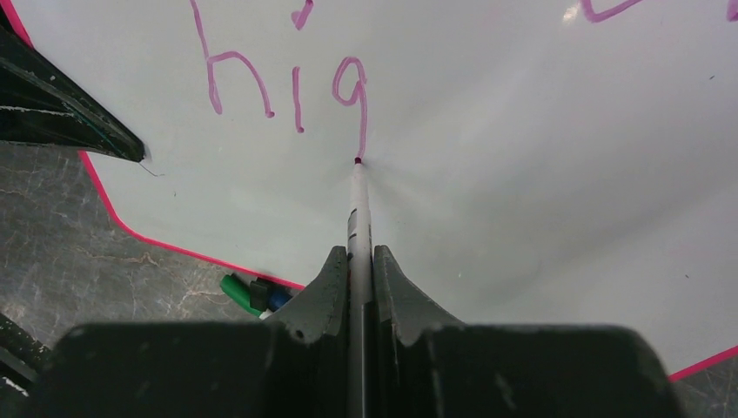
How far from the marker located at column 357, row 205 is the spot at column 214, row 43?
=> 9.2cm
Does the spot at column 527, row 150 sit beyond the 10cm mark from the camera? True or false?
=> true
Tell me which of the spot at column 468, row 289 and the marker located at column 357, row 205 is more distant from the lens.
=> the spot at column 468, row 289
